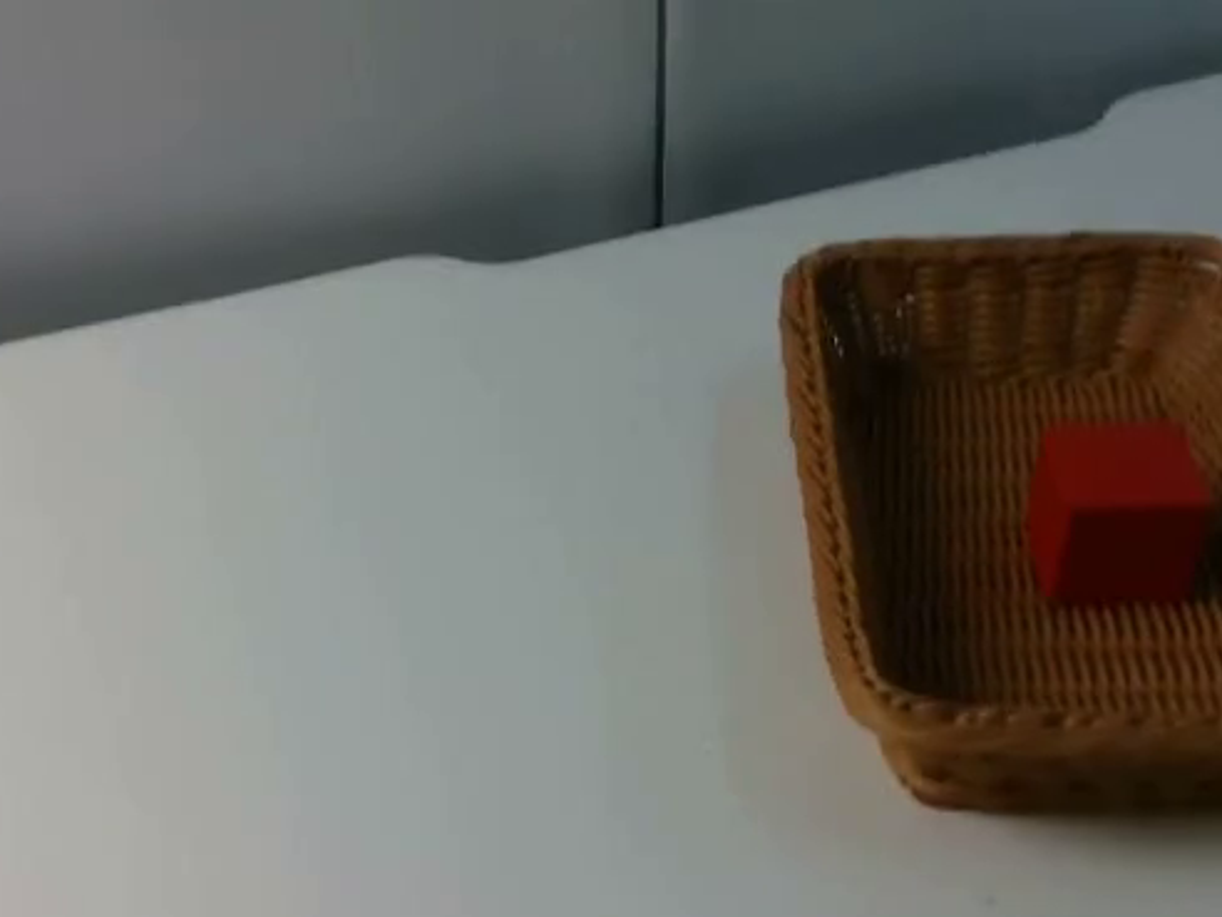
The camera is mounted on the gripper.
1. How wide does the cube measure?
6.6 cm.
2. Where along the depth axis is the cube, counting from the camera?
54.7 cm.
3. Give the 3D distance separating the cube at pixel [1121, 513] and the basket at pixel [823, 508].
10.3 cm.
